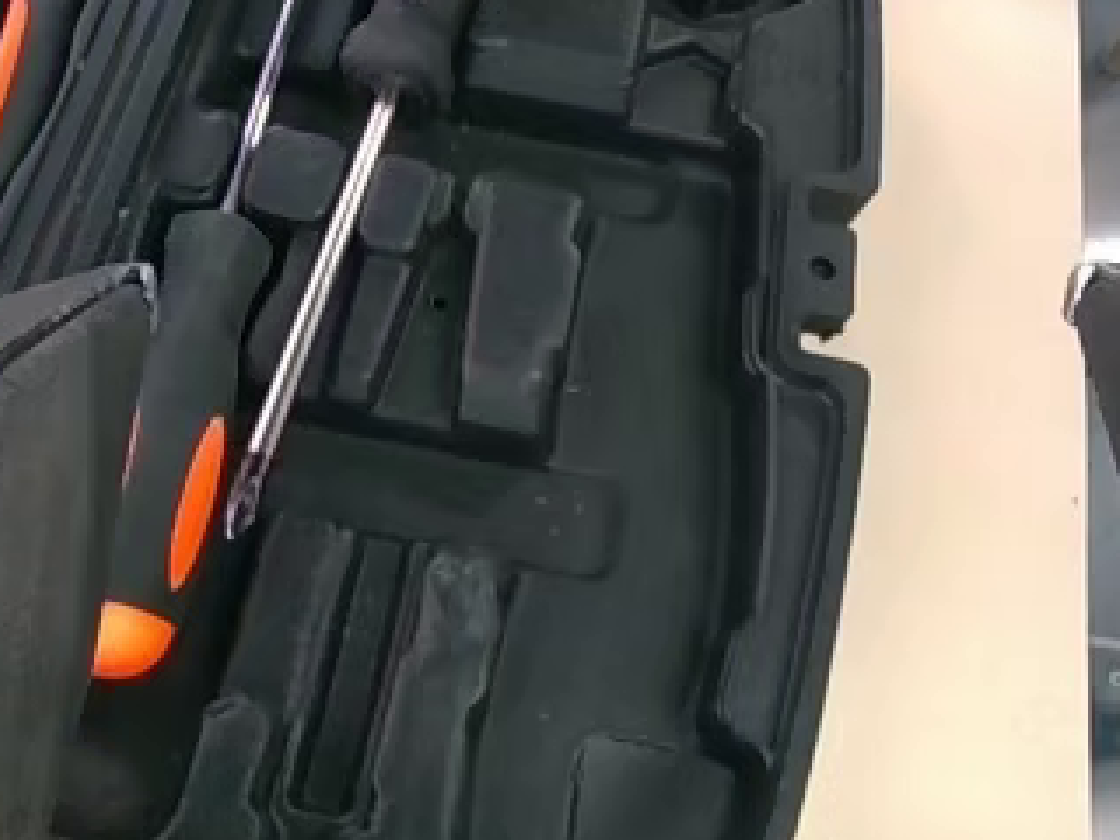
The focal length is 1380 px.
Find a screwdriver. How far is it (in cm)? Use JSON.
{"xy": [215, 253], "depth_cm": 23.6}
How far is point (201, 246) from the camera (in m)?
0.24
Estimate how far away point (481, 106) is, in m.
0.26
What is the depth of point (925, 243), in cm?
27.1
